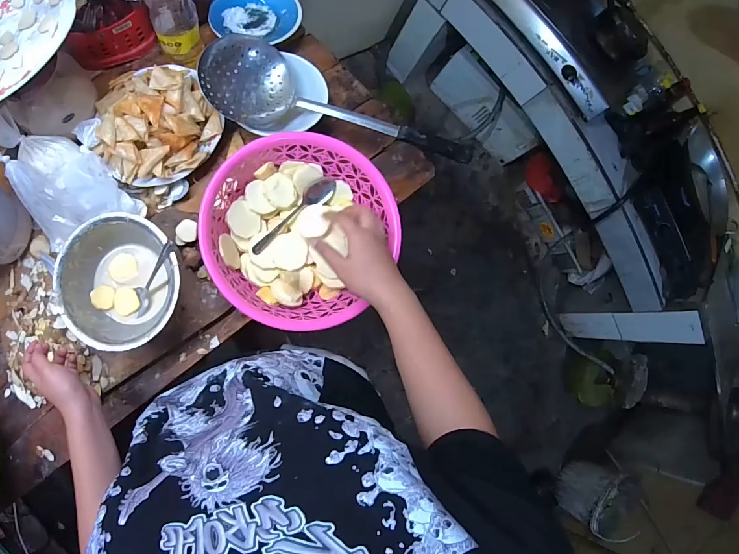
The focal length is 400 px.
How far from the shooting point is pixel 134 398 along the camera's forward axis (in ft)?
1.639

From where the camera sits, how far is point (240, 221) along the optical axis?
0.541 metres

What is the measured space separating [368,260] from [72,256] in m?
0.394

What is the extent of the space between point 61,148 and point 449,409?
61.7cm

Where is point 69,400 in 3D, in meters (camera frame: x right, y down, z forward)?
(-0.327, 0.143, 0.336)

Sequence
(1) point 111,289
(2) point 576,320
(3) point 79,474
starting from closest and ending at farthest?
1. (3) point 79,474
2. (1) point 111,289
3. (2) point 576,320

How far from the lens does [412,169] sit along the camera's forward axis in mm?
651

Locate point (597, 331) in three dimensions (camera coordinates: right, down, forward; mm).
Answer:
(992, 223, 1503)

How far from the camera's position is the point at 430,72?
159.8 cm

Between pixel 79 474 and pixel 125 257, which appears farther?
pixel 125 257

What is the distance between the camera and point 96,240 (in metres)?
0.459

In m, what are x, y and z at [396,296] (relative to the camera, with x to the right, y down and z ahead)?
(0.031, 0.021, 0.453)

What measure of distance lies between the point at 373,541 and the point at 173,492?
14.1 cm

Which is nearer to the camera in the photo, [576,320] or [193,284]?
[193,284]

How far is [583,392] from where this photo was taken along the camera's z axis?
5.256ft

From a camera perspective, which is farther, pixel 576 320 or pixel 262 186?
pixel 576 320

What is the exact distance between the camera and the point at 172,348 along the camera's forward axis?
20.49 inches

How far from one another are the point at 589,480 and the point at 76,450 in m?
2.052

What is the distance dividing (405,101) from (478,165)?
1.743ft

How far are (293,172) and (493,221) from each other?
3.992 ft

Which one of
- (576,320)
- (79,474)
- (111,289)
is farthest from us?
(576,320)

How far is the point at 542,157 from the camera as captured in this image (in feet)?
4.650

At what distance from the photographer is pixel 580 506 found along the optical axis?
1425 mm
